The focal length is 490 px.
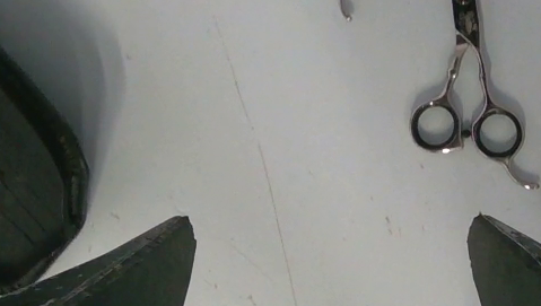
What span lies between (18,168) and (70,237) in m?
0.057

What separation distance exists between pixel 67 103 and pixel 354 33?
200 mm

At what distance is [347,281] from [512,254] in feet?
0.589

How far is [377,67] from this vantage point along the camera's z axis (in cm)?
24.7

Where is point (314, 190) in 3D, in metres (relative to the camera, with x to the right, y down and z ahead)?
(0.026, 0.021, 0.275)

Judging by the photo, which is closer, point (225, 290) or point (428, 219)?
point (428, 219)

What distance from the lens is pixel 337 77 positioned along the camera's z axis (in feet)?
0.842

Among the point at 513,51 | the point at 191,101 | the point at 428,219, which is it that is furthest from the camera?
the point at 191,101

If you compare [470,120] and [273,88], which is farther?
[273,88]

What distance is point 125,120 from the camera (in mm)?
322

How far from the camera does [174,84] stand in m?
0.301

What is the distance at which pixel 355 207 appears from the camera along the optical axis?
26.7 centimetres

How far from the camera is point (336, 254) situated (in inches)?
10.93

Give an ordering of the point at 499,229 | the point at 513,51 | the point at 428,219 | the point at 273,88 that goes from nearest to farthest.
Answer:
the point at 499,229, the point at 513,51, the point at 428,219, the point at 273,88

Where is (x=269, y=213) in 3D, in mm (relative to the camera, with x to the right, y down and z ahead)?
(0, 36, 291)

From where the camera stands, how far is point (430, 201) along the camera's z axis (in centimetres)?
24.8

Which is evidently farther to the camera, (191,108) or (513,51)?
(191,108)

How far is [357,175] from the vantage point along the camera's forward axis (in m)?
0.262

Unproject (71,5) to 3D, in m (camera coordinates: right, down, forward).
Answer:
(-0.122, -0.092, 0.322)

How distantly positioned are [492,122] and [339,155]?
0.269ft

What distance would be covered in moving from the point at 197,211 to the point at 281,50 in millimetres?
116

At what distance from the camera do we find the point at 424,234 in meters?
0.253

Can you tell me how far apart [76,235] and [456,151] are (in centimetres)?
26.0
